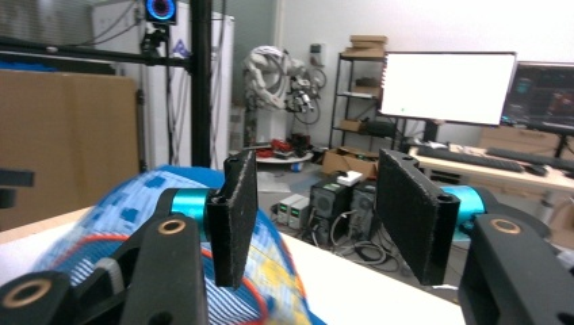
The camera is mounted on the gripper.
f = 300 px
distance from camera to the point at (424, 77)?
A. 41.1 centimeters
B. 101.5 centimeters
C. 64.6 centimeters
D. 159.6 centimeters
D

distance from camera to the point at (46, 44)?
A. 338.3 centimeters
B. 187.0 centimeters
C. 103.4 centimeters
C

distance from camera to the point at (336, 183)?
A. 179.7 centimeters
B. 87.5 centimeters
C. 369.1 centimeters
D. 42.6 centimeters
A

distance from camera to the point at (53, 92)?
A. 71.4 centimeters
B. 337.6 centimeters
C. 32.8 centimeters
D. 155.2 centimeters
D

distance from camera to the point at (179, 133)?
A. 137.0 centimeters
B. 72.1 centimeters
A

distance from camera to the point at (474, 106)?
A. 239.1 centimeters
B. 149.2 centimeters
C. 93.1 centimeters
B

